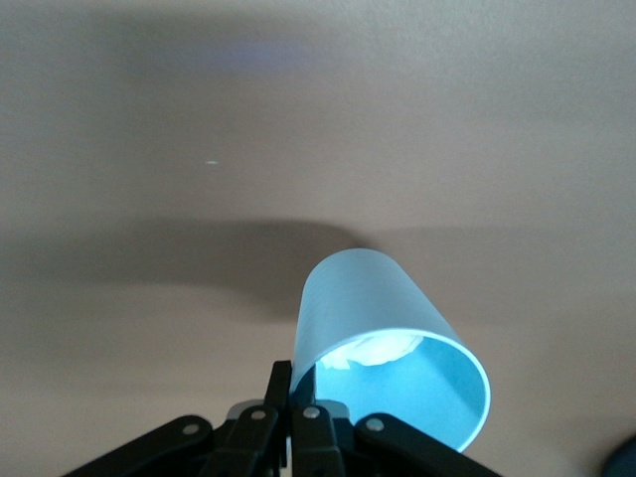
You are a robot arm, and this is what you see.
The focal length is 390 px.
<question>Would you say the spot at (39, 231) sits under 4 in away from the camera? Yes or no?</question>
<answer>No</answer>
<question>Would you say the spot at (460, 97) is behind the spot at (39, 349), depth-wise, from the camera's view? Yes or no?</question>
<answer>No</answer>
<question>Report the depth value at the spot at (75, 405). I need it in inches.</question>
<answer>11.2 in</answer>
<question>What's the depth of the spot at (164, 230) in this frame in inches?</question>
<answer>8.4 in</answer>
